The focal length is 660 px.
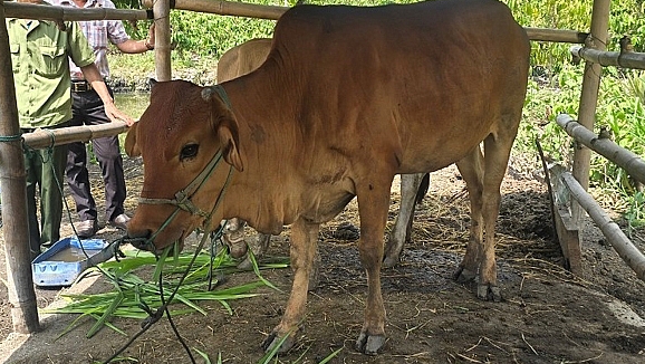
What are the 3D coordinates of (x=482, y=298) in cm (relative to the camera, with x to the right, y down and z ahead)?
(97, 71, 409)

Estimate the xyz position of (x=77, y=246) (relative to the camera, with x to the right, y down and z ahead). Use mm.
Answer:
(-1903, 498, 4945)

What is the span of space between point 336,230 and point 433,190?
1.75 metres

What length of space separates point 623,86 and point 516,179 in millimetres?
2389

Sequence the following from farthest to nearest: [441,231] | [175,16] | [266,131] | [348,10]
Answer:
[175,16] > [441,231] > [348,10] > [266,131]

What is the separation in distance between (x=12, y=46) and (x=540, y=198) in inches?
182

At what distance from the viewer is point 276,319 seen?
3690 millimetres

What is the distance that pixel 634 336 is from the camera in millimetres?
3540

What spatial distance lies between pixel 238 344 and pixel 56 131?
69.1 inches

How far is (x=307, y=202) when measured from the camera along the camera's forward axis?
10.9ft

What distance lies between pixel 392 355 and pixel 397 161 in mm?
984

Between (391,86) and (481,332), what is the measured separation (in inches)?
55.5

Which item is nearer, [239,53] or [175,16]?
[239,53]

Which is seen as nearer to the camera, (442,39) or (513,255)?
(442,39)

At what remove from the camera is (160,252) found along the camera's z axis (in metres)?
2.72

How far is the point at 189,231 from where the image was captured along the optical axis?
9.02 ft

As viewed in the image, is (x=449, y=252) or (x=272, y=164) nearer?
(x=272, y=164)

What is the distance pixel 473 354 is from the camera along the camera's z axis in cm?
334

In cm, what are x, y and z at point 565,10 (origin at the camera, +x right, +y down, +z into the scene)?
(447, -317, 1264)

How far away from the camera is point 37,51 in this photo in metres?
4.67

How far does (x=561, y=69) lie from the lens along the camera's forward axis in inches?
436

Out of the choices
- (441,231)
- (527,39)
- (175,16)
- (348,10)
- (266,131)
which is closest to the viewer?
(266,131)

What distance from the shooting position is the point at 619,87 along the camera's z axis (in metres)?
8.32
